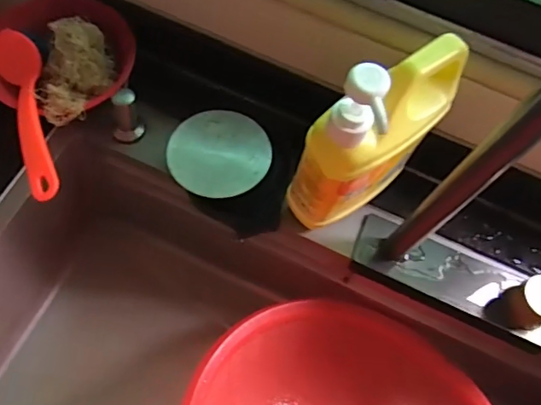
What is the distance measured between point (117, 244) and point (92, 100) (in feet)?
0.722

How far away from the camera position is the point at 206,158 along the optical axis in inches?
21.38

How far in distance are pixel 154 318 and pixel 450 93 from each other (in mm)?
466

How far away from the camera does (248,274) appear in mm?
736

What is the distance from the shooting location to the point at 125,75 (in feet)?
1.852

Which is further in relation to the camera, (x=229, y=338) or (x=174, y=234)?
(x=174, y=234)

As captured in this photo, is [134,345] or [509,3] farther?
[134,345]

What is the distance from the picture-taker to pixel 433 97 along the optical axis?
44.5 centimetres

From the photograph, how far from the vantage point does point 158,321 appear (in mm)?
688

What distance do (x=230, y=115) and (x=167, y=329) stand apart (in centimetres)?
31.0

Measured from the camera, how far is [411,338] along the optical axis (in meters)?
0.648

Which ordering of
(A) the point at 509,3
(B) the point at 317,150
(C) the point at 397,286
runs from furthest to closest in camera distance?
(C) the point at 397,286
(A) the point at 509,3
(B) the point at 317,150

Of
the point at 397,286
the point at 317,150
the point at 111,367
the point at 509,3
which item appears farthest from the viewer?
the point at 111,367

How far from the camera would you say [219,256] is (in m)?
0.735

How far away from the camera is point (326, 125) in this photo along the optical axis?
419mm

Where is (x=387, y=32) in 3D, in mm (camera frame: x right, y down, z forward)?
(118, -173, 534)

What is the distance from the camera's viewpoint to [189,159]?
1.771 feet

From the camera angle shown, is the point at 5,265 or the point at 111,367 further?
the point at 111,367

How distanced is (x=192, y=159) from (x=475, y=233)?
0.334 meters

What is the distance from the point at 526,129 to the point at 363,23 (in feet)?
0.785

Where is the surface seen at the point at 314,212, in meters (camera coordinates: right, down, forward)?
(0.044, 0.011, 0.527)

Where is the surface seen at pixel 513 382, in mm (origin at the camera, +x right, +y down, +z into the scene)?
(318, 238, 693)

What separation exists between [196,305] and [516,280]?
39.4 centimetres
